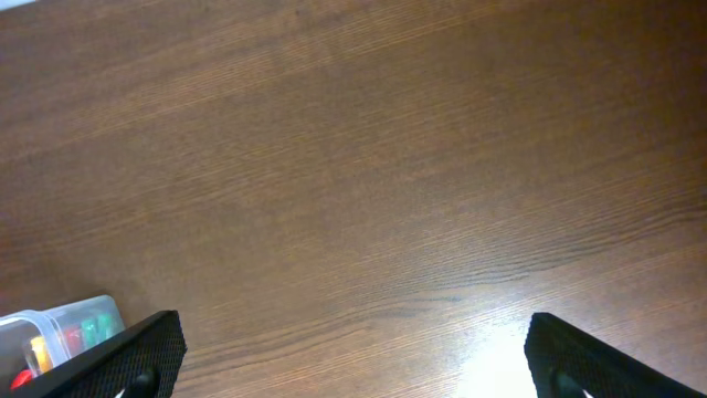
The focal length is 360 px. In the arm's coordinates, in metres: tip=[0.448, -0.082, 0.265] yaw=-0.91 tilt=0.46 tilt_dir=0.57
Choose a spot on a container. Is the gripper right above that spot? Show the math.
Container: pixel (45, 336)
Spot straight below the gripper: (339, 240)
Offset right in the image ≈ -0.220 m
Offset up in the image ≈ -0.065 m
Image right, in the arm's axes = (cos(yaw), sin(yaw)) = (cos(-0.91), sin(-0.91)) = (0.614, -0.790)
Image up, in the arm's axes = (-sin(yaw), cos(yaw)) = (0.790, 0.614)
Move = offset right × image right + offset up × image up = -0.220 × (0.614, -0.790) + (-0.065) × (0.790, 0.614) = (-0.186, 0.134) m
New position = tip + move = (0.448, -0.082) + (-0.186, 0.134) = (0.262, 0.052) m
Distance to move = √((-0.186)² + 0.134²) = 0.229 m
Lined up (within 0.02 m)? 0.229 ≥ 0.02, so no
